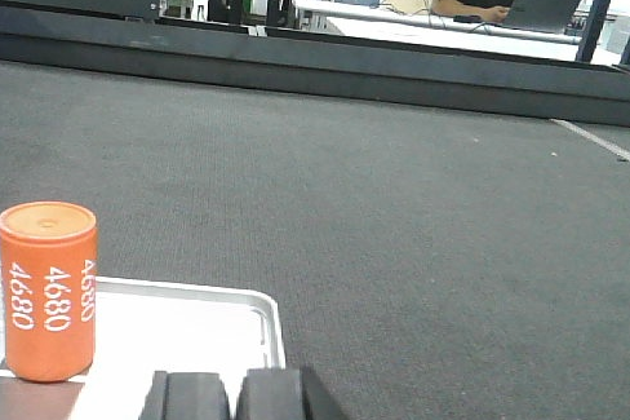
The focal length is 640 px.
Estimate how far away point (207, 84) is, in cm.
97.8
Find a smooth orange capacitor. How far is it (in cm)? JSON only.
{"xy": [47, 237], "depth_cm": 29.4}
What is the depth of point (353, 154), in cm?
73.0
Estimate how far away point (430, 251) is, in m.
0.515
